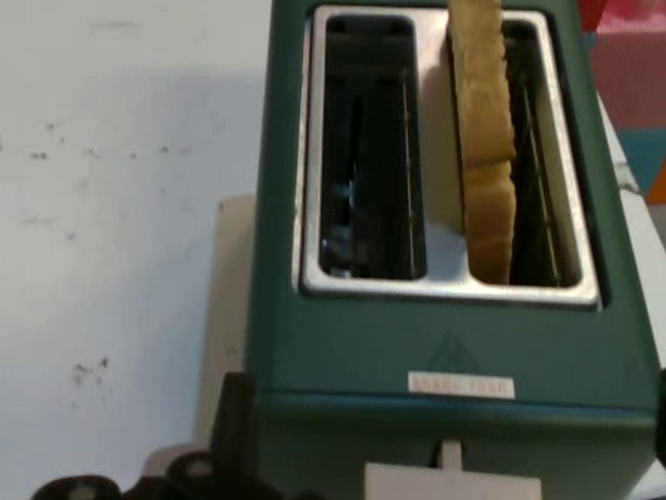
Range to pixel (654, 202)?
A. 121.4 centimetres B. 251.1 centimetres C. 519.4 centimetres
A.
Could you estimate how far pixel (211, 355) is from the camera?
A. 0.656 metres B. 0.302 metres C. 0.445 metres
C.
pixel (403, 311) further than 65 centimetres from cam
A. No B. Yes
A.
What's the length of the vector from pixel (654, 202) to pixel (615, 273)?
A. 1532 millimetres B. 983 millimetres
B.
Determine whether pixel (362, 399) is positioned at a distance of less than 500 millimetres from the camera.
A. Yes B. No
A.
